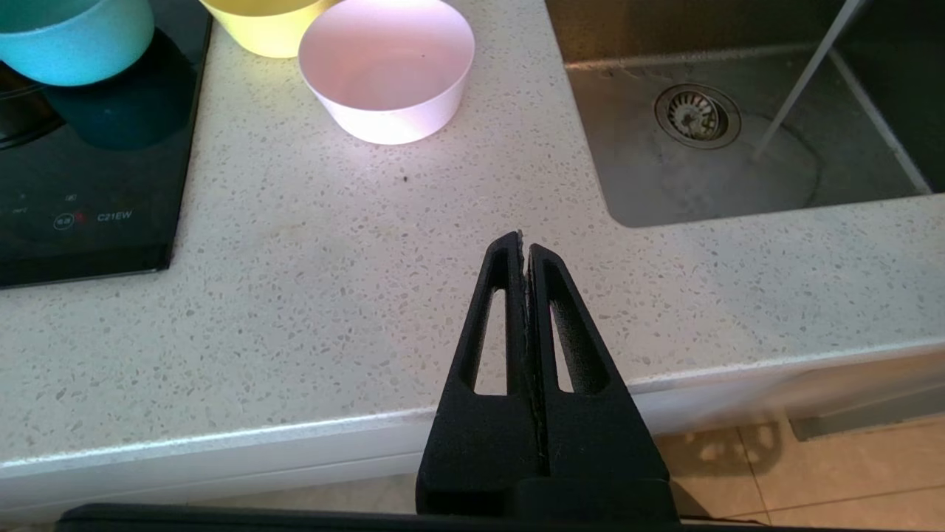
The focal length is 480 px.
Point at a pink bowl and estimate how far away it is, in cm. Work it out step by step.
Position in the image: (387, 70)
Edges: (301, 72), (468, 72)
Apparent size = 468 − 301 = 167 px
Actual size ≈ 11.5 cm
Depth = focal length × actual size / apparent size = 480 × 11.5 / 167 = 33.1 cm
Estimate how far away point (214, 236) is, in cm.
31.6
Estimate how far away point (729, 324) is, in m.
0.282
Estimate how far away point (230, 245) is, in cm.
31.3
